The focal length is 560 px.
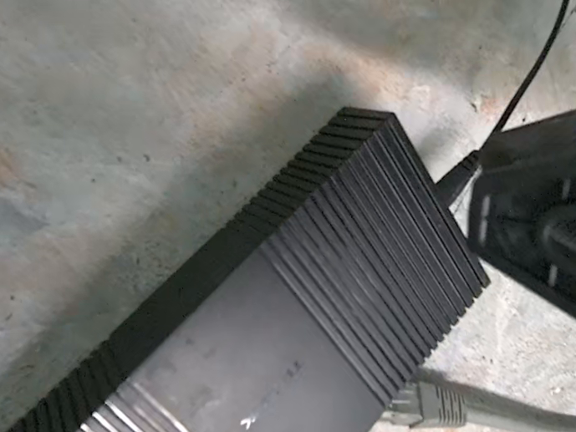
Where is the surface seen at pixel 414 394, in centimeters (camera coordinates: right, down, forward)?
(4.4, 5.7, 19.2)

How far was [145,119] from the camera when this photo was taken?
149 mm

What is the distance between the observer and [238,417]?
0.469ft

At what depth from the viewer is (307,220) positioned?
142 mm

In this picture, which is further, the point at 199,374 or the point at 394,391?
the point at 394,391

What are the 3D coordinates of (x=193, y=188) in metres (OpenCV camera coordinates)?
(-0.024, -0.007, 0.156)

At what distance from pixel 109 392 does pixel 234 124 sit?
69 mm

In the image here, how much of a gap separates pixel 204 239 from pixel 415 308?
0.062 m

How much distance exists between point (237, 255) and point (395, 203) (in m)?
0.044

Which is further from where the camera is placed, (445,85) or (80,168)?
(445,85)

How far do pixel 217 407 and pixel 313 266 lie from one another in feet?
0.126

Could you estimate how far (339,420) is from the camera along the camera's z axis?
0.514ft

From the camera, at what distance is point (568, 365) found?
9.48 inches

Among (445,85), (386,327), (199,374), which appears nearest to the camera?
(199,374)

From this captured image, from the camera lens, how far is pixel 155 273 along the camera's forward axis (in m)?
0.156

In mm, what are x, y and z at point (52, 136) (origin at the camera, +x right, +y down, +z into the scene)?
(-54, -18, 142)

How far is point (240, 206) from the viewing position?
0.532ft

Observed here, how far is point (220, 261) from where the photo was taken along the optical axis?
145 mm

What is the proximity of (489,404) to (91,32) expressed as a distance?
188 millimetres

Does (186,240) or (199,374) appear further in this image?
(186,240)

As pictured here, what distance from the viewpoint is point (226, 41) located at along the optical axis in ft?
0.504

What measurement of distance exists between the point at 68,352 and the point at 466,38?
15.1cm

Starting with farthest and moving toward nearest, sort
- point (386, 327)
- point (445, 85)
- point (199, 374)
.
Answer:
1. point (445, 85)
2. point (386, 327)
3. point (199, 374)
